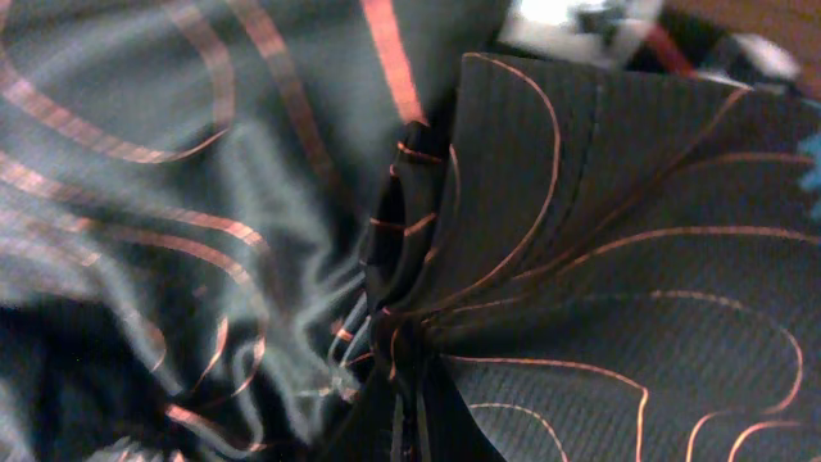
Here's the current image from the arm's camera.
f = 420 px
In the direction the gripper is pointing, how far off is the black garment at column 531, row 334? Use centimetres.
about 0.7 centimetres
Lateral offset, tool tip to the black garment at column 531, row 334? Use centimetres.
right by 3.0 centimetres
